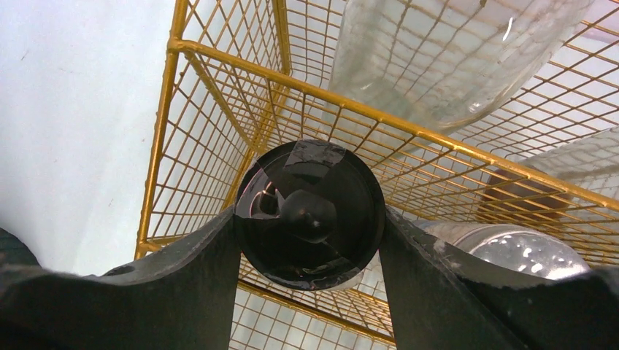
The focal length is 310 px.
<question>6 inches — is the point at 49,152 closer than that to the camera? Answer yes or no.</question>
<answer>No</answer>
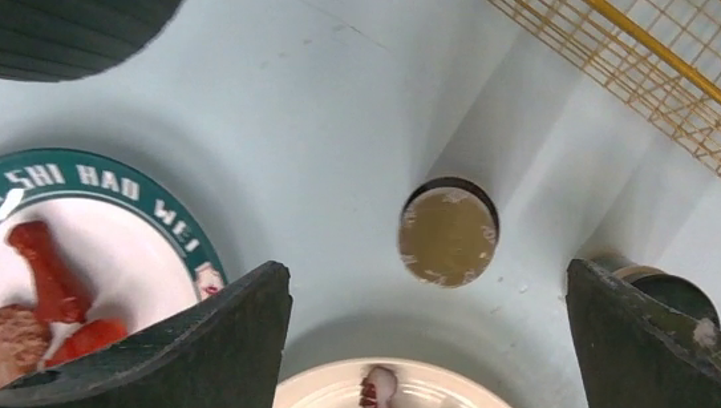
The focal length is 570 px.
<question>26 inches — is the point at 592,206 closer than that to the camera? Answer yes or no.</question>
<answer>Yes</answer>
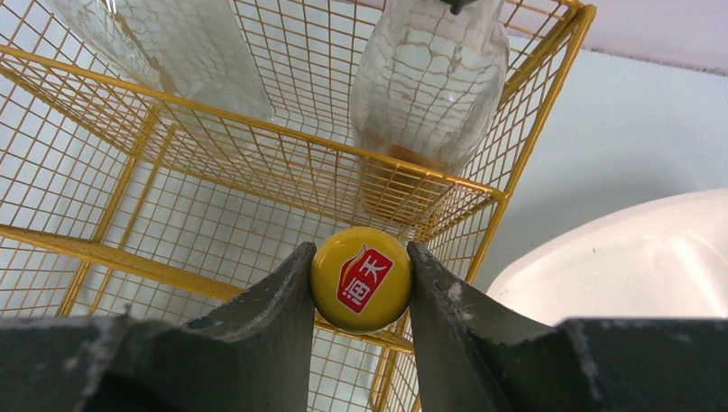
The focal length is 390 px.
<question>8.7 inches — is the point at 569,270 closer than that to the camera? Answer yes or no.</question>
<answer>No</answer>
